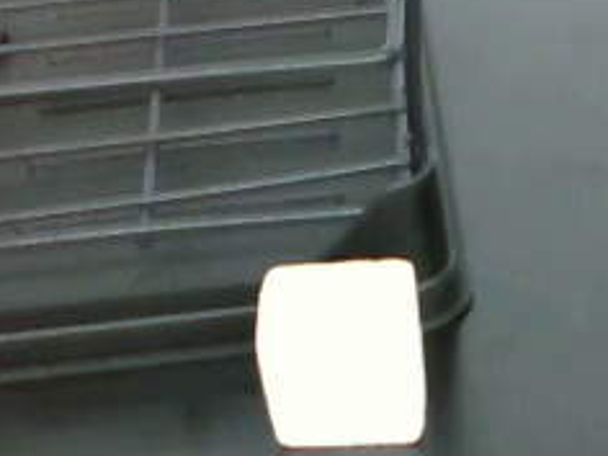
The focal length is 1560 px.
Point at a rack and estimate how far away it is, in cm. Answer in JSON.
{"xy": [9, 132], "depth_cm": 46.1}
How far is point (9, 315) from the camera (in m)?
0.390
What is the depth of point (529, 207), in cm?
43.7
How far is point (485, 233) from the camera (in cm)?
42.9
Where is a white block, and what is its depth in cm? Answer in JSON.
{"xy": [341, 341], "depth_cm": 35.3}
